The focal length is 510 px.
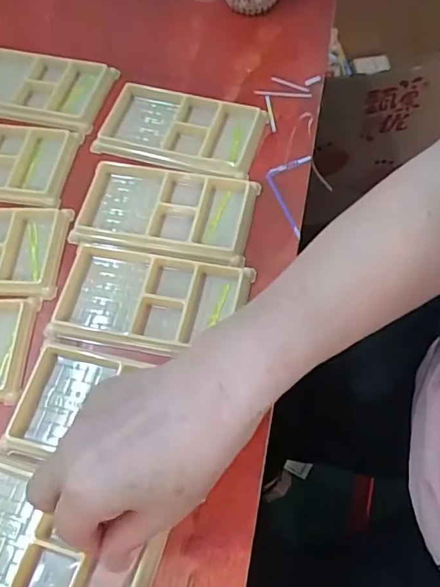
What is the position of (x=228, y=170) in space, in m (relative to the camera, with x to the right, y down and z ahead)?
(0.008, -0.101, 0.420)

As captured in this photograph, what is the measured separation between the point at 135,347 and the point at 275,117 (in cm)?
24.4

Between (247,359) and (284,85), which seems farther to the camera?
(284,85)

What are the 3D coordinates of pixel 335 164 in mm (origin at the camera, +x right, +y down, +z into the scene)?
(171, -188, 745)

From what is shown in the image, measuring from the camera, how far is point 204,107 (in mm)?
460

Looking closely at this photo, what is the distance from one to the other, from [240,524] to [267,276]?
0.578 ft

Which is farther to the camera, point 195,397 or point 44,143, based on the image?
point 44,143

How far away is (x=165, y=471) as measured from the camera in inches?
9.27

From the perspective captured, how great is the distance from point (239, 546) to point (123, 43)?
0.469 meters

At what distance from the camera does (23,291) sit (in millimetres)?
385

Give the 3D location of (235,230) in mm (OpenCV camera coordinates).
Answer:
(13, -49, 401)

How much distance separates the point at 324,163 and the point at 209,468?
0.592 meters

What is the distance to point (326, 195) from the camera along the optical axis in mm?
807

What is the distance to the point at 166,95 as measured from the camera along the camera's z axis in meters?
0.466

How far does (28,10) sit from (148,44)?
13.0 cm

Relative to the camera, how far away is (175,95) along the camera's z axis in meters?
0.464

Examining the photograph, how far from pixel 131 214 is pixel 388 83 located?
40.3 cm

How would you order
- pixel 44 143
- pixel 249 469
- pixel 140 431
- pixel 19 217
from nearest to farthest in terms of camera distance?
pixel 140 431 < pixel 249 469 < pixel 19 217 < pixel 44 143

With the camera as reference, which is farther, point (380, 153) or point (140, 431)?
point (380, 153)

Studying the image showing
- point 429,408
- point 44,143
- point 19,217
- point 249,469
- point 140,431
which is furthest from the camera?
point 44,143

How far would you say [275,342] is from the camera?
25.2cm

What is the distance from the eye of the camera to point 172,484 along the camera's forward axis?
23.7 centimetres

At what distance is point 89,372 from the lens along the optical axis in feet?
1.178
